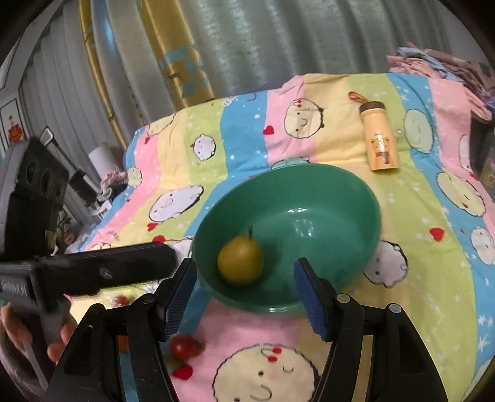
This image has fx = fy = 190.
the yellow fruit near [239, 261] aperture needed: 2 inches.
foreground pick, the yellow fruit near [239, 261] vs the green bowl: The yellow fruit.
